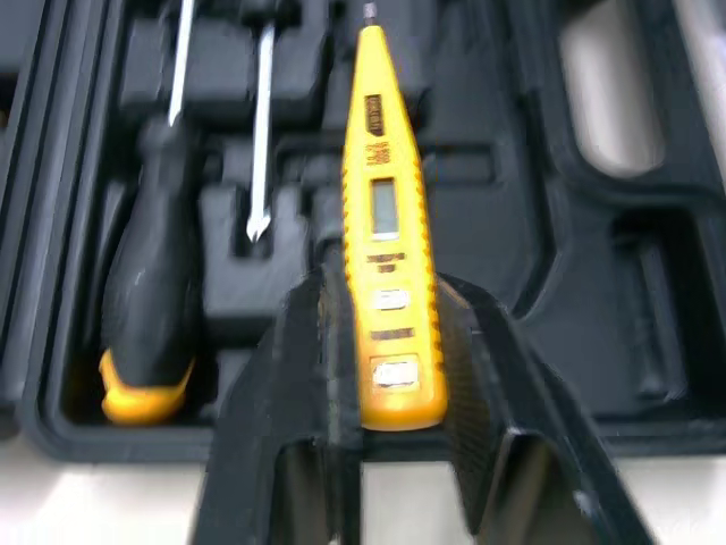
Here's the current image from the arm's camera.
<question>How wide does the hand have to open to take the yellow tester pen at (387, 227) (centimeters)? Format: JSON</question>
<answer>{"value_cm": 1.9}</answer>
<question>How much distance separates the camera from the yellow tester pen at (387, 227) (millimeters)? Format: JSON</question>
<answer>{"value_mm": 101}</answer>
